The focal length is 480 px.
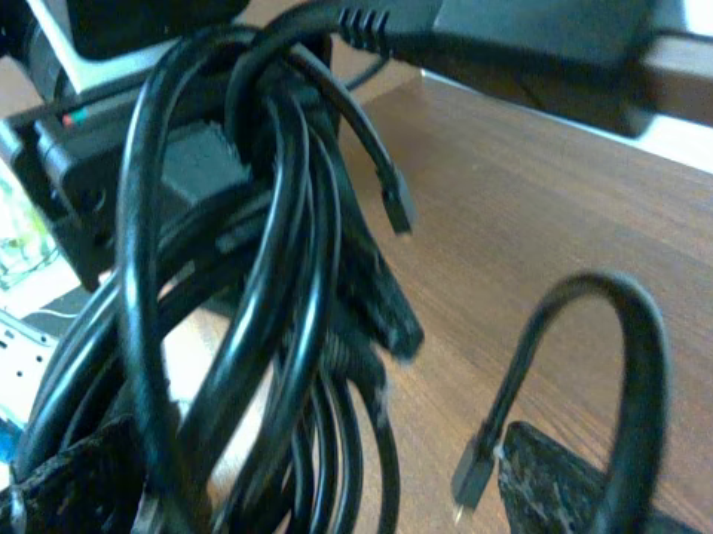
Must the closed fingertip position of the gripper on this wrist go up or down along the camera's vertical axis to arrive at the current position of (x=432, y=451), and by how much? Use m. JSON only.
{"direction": "down", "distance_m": 0.141}

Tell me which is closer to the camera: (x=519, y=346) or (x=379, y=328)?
(x=379, y=328)

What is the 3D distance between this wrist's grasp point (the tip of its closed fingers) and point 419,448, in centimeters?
40.5

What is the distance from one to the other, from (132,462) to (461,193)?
69.9 centimetres

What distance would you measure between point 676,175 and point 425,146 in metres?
0.373

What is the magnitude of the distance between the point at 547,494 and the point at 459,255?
0.579 meters

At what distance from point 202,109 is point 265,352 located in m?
0.071

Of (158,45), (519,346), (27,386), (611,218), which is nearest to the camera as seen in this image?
(158,45)

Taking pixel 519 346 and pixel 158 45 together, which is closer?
pixel 158 45

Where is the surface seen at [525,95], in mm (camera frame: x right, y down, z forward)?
(27, -27, 78)

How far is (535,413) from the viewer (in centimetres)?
46.8

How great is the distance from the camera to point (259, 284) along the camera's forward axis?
0.295ft

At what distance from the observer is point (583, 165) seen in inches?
28.28

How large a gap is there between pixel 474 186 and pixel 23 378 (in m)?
0.620

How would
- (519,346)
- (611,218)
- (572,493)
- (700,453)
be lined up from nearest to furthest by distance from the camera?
(572,493), (700,453), (519,346), (611,218)

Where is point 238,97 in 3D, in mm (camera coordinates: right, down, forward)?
(-29, -42, 118)

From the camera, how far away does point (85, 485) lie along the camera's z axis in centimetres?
6.9

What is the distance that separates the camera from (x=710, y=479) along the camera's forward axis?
1.303 feet

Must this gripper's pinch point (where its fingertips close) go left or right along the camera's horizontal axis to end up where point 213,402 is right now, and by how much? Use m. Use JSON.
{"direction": "left", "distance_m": 0.019}

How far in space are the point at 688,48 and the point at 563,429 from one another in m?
0.453

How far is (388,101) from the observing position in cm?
101.9

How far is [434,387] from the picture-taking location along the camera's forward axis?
1.680ft

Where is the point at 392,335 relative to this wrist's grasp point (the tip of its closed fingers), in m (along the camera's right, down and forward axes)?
(0.015, -0.017, 0.027)

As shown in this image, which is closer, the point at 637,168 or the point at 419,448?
the point at 419,448

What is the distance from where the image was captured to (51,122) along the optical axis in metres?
0.113

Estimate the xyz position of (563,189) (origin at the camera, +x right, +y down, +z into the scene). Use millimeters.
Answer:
(288, -109, 691)

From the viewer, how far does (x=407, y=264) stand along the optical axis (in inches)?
25.83
